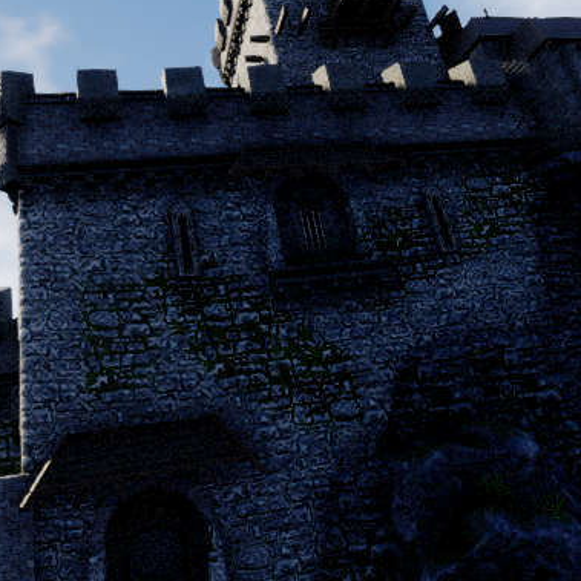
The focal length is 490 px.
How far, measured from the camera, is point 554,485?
48.2ft

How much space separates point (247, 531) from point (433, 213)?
12.2m

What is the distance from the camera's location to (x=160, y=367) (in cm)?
1459

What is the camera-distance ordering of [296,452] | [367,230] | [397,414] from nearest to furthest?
[296,452] → [397,414] → [367,230]

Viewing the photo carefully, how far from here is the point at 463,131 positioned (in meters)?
19.7

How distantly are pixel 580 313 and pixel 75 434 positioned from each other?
1725 cm

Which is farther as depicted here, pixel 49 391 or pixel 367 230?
pixel 367 230

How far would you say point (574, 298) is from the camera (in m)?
19.1

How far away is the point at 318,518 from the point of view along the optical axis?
14763mm

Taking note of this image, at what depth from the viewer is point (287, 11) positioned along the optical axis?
81.3ft

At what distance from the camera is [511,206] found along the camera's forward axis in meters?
19.8

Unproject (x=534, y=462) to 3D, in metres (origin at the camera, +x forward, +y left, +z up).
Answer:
(14.09, -6.14, -4.38)

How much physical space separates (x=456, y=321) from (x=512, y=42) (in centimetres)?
1663

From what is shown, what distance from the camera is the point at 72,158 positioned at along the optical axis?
15116 millimetres

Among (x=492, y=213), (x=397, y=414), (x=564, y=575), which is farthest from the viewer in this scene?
(x=492, y=213)

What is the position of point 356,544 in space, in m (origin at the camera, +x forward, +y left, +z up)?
(14.38, -1.68, -6.96)

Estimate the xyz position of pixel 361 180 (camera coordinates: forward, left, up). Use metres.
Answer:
(18.33, -2.46, 4.07)

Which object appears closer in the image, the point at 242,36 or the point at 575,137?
the point at 575,137

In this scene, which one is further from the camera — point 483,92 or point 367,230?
point 483,92

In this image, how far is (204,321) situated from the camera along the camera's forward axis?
50.3 ft

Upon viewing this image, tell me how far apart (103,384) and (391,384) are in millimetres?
8996

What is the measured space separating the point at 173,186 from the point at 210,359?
19.7 feet

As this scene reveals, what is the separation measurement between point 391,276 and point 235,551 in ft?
32.3
